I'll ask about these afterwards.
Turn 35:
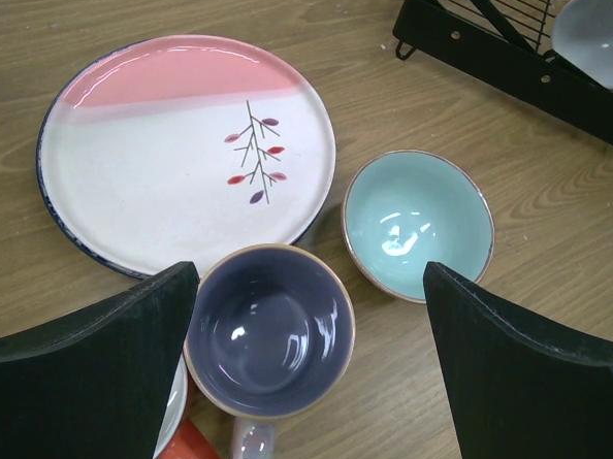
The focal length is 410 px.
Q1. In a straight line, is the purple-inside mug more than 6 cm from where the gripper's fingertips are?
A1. Yes

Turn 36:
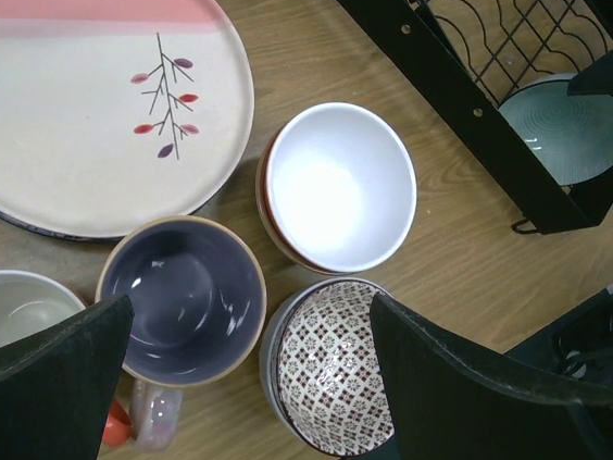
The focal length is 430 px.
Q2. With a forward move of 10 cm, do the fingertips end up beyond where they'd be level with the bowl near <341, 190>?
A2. No

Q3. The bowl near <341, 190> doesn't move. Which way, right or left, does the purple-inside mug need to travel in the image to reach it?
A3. Right

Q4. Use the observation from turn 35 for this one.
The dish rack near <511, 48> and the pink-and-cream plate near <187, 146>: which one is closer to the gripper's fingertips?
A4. The pink-and-cream plate

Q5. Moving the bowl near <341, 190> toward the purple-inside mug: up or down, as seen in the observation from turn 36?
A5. Down

